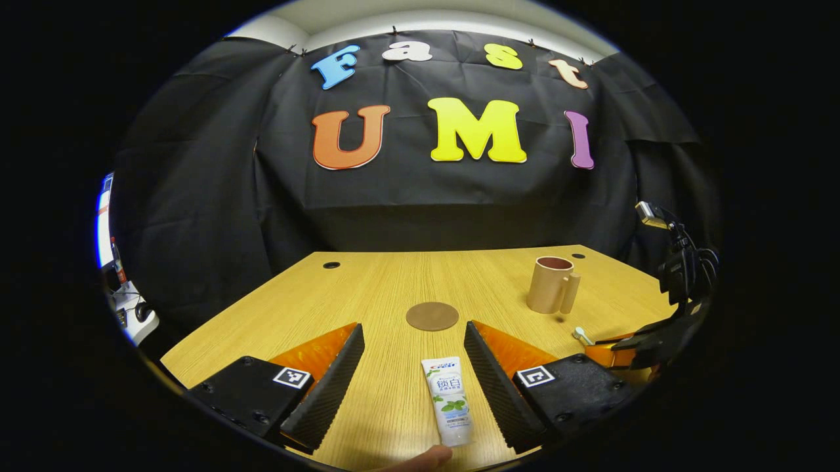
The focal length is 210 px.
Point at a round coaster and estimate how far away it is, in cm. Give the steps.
Location: (432, 316)
Edge pixels: (405, 316), (459, 316)
Size in the image = 459 - 405 = 54 px
Real size ≈ 8.9 cm
Depth = focal length × real size / size in the image = 210 × 8.9 / 54 = 34.6 cm
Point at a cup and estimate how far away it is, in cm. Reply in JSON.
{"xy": [552, 284], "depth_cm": 28.8}
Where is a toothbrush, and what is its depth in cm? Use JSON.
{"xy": [581, 335], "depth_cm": 21.6}
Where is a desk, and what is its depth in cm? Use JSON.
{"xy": [387, 282], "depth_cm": 47.2}
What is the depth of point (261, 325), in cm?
26.2
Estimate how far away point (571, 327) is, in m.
0.251
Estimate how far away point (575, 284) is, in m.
0.249
